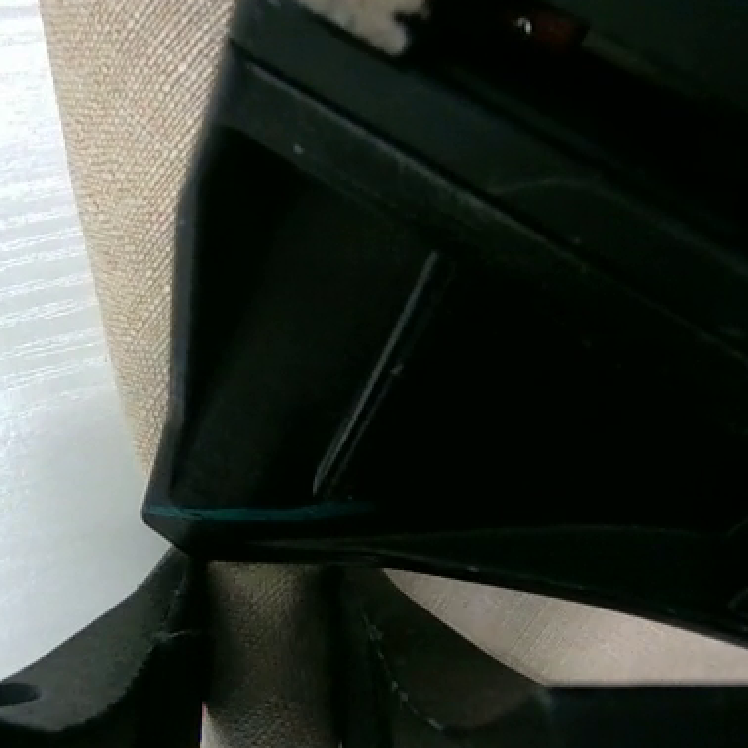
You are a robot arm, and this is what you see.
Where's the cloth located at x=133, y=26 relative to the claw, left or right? left
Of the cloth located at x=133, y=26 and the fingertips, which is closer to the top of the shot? the cloth located at x=133, y=26
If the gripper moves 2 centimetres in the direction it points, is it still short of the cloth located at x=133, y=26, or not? yes
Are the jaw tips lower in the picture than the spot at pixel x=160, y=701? no
